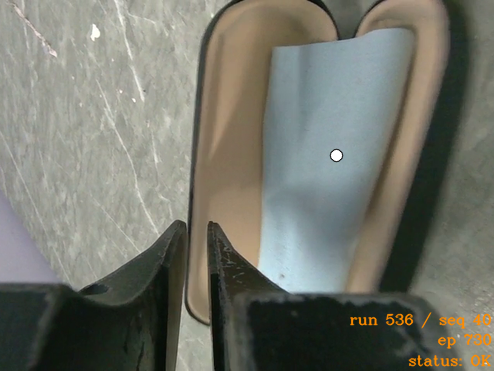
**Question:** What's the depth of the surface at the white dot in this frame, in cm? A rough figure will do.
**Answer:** 14 cm.

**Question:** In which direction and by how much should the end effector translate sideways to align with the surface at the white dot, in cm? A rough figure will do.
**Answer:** 6 cm right.

